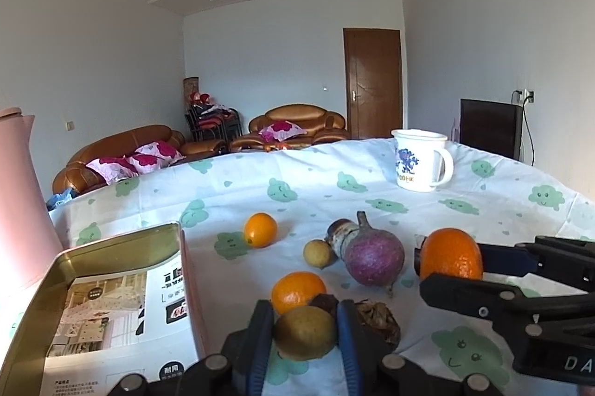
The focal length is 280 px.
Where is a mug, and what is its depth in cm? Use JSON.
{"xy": [422, 155], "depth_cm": 41.9}
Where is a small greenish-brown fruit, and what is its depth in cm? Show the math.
Pixel: (303, 333)
Endpoints: (299, 306), (310, 359)
Size in the image = √((310 − 299)² + (359 − 306)²) = 54 px
True size ≈ 2.3 cm
Distance = focal length × true size / size in the image = 280 × 2.3 / 54 = 11.9 cm
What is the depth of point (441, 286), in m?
0.128
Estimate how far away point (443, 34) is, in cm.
220.1
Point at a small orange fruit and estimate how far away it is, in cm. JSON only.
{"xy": [451, 251], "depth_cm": 13.7}
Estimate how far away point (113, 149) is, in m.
2.302
